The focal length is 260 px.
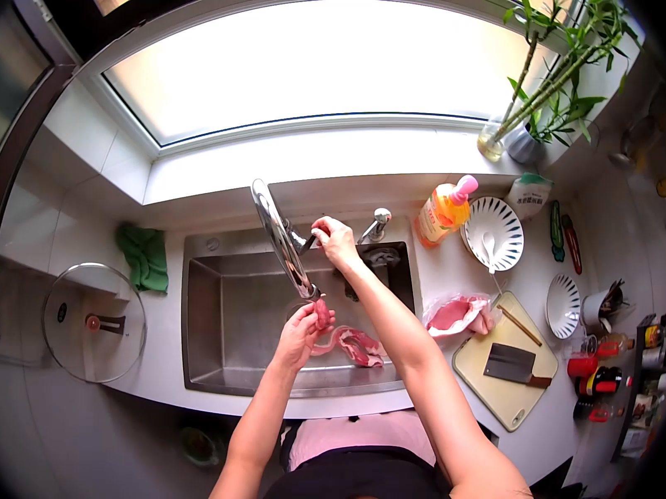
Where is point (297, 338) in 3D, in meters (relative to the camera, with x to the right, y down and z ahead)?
(-0.062, 0.159, 0.437)

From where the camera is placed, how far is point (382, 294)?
410mm

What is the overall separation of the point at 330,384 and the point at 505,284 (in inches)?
23.37

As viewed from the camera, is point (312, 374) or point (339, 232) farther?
point (312, 374)

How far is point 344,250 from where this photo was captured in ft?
1.570

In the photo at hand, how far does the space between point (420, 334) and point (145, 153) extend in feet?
2.509

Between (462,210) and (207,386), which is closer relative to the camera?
(462,210)

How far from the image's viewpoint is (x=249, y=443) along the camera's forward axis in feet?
1.073

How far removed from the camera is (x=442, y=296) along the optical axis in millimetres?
597

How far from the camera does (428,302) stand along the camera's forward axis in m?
0.610

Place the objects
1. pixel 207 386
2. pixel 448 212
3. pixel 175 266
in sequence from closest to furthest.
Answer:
pixel 448 212, pixel 207 386, pixel 175 266

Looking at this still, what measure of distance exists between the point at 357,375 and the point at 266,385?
406 millimetres

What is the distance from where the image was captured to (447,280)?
603mm

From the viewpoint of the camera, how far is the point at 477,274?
61.6 centimetres

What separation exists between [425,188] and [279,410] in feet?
1.980

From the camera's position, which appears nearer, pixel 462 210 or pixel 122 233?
pixel 462 210

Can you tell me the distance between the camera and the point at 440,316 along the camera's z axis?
0.576m

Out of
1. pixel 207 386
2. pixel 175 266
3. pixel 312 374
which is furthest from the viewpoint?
pixel 312 374

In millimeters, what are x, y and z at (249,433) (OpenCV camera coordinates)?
(-134, 316, 337)

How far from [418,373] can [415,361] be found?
2.0 centimetres

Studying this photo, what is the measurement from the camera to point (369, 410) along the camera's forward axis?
54.2 cm

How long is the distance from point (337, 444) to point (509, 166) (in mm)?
801

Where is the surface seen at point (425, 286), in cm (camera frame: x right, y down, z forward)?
(23.6, 9.5, 62.0)
